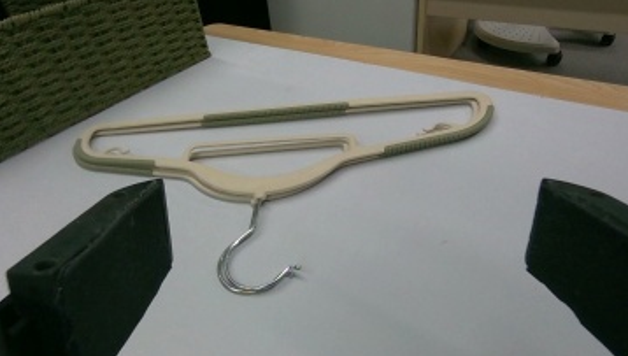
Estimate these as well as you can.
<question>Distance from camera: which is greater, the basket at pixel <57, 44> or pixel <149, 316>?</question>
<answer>the basket at pixel <57, 44></answer>
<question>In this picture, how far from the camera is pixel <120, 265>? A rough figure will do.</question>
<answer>approx. 7 centimeters</answer>
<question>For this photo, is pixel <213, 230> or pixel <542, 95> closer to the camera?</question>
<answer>pixel <213, 230></answer>
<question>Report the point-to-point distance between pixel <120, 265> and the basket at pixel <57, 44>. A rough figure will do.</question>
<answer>approx. 42 centimeters</answer>
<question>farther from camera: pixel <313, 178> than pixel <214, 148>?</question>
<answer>no</answer>
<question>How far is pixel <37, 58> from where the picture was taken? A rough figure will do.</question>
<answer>approx. 38 centimeters</answer>
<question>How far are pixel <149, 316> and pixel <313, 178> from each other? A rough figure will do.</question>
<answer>approx. 15 centimeters</answer>
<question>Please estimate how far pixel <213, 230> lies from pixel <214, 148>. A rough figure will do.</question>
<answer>approx. 10 centimeters</answer>
